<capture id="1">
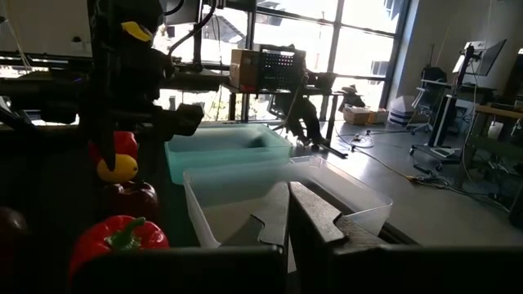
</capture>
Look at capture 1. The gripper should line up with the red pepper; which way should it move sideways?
left

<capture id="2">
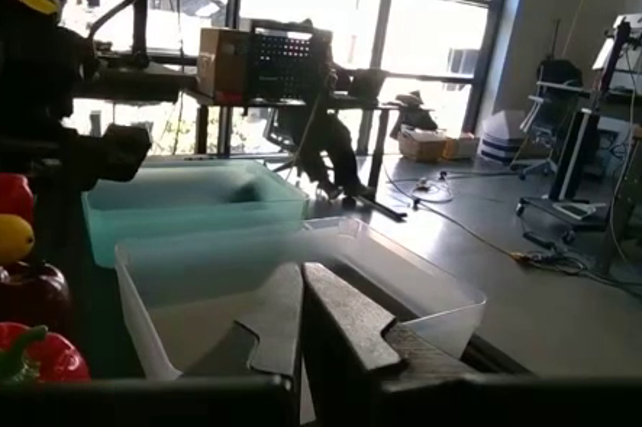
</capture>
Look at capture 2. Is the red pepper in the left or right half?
left

